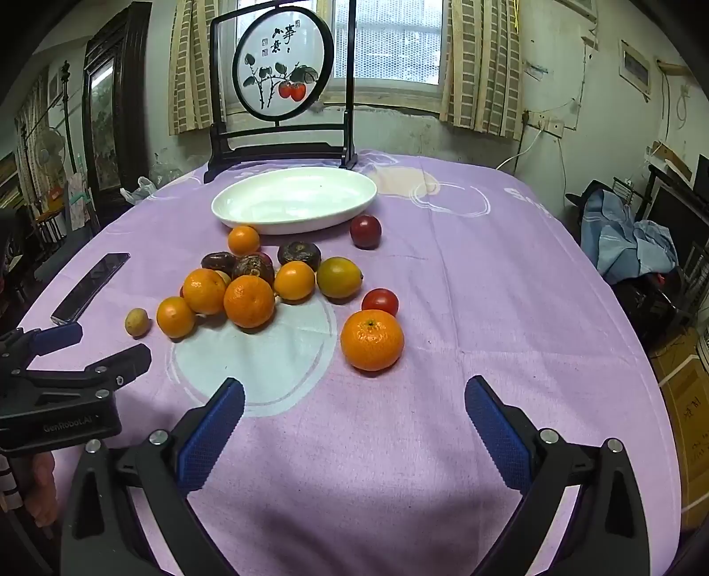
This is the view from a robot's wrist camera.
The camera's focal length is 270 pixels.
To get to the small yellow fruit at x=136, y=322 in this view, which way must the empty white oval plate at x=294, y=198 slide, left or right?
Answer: left
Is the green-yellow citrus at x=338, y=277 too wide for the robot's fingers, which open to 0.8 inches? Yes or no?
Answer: yes
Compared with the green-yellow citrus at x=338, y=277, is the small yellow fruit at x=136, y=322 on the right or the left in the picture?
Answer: left
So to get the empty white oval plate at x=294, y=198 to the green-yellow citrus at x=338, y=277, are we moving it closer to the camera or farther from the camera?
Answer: closer
